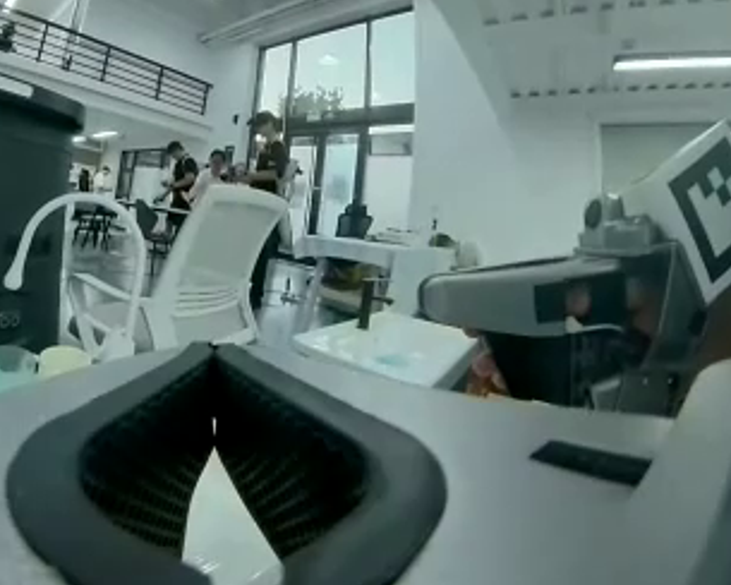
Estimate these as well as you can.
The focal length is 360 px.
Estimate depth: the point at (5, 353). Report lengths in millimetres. 375
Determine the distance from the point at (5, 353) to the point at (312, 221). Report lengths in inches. 225.3
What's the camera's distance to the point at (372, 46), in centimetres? 512.1
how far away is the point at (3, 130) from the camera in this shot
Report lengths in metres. 0.376
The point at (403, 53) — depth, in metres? 4.973
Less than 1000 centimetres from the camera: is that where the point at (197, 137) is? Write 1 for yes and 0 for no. 1
